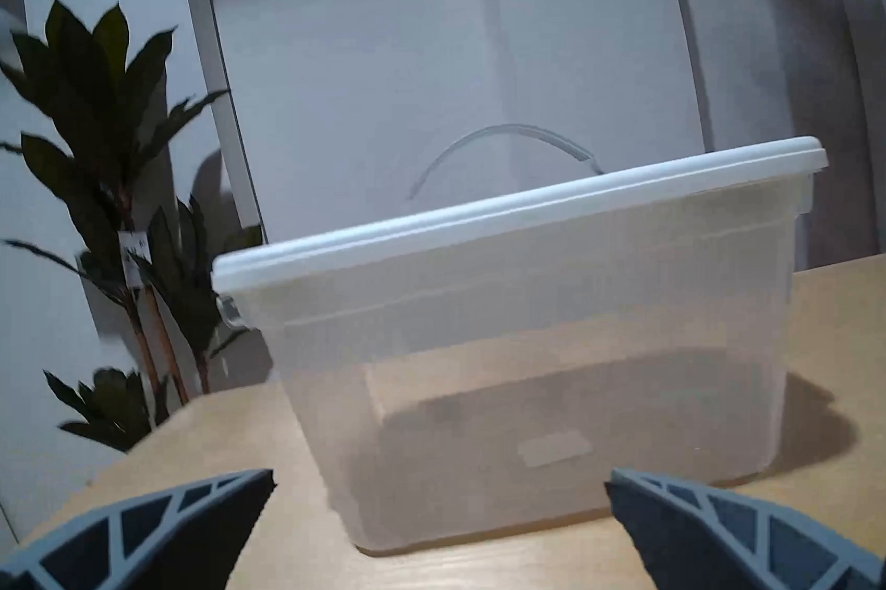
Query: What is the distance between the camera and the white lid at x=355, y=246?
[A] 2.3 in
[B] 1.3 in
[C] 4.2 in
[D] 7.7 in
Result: [D] 7.7 in
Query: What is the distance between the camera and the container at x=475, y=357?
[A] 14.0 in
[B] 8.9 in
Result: [B] 8.9 in
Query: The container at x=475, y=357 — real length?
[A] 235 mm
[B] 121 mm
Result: [A] 235 mm
